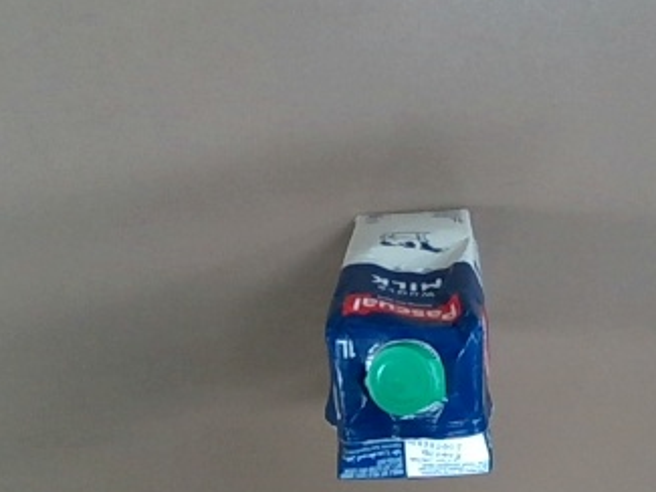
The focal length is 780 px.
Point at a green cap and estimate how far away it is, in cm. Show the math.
Pixel: (406, 374)
Opposite edges: (366, 379), (445, 379)
Apparent size = 445 − 366 = 79 px
Real size ≈ 3.3 cm
Distance from the camera = focal length × real size ÷ apparent size = 780 × 3.3 ÷ 79 = 32.6 cm
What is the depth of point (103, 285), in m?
0.530
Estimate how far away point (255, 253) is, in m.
0.524
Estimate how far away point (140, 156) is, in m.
0.505
